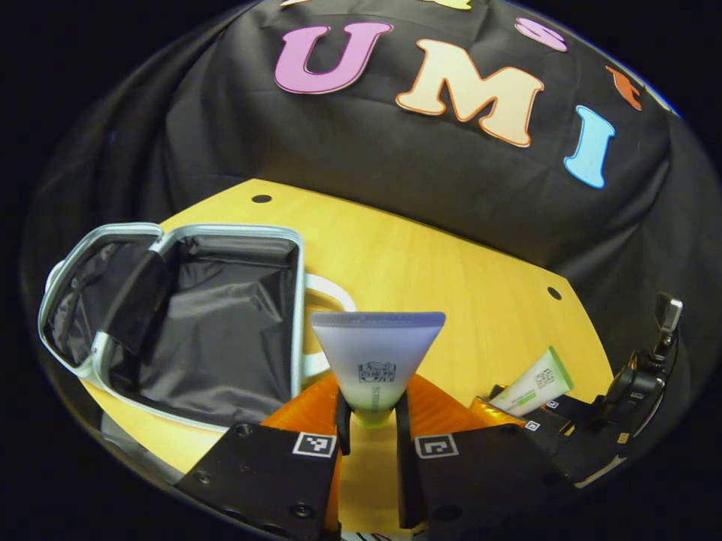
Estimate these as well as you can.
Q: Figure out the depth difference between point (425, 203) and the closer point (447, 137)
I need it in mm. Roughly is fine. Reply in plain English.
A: 131 millimeters behind.
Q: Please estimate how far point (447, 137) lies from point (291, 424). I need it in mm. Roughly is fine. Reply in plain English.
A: Approximately 615 millimeters.
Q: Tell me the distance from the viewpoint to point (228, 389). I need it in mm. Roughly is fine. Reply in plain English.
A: It's roughly 205 millimeters from the lens.
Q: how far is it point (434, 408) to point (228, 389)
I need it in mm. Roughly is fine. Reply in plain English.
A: approx 229 millimeters
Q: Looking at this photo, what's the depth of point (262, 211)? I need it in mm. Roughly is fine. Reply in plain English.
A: Estimated at 534 millimeters.
